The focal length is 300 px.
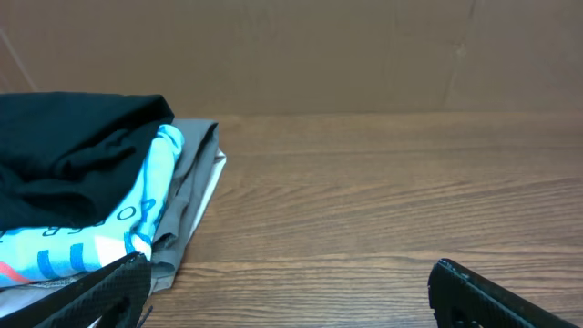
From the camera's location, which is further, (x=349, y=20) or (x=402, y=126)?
(x=402, y=126)

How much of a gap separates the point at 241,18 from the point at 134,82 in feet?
0.786

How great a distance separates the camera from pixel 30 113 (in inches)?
11.74

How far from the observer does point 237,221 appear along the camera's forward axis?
0.349m

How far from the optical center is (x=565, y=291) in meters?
0.275

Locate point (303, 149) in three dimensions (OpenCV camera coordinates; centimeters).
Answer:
(1.8, -2.5, 49.4)

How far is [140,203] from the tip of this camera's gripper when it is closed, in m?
0.204

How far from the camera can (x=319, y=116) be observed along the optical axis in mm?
612

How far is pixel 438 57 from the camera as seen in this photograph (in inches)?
22.46

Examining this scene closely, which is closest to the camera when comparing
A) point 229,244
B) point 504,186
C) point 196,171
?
point 229,244

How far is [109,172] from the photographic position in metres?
0.260

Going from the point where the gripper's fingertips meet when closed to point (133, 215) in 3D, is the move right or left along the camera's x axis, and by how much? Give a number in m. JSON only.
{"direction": "left", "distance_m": 0.126}

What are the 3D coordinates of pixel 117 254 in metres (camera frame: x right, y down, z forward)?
(-0.130, 0.066, 0.217)

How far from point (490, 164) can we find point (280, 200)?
0.339 meters

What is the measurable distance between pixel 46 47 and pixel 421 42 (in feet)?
2.220

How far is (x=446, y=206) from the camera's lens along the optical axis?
37.5cm

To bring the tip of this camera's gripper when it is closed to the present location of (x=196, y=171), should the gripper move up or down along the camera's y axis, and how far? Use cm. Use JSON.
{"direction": "up", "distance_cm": 2.6}

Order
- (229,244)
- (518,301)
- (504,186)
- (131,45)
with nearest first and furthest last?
1. (518,301)
2. (229,244)
3. (504,186)
4. (131,45)

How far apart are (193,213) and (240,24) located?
352mm

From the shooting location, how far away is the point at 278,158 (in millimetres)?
468

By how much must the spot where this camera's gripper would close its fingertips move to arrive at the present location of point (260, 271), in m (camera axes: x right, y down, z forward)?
(-0.031, 0.071, 0.196)

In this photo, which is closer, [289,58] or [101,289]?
[101,289]

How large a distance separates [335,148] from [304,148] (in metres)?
0.052

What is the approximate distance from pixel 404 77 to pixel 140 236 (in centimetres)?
54.6

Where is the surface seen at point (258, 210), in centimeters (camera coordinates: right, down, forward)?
(-4.3, 5.6, 36.7)

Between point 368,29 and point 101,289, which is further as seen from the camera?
point 368,29

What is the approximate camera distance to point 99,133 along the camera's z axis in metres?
0.281
